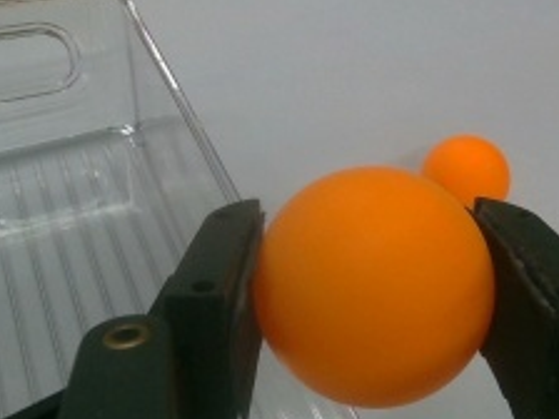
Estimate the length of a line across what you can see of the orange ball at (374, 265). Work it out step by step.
Physical span: about 3.3 cm
Opposite edges: (263, 252), (493, 280)
Apparent span = sqrt((493 - 263)^2 + (280 - 252)^2) = 232 px
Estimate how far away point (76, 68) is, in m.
0.23
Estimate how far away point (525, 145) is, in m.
0.30
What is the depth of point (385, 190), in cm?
7.6
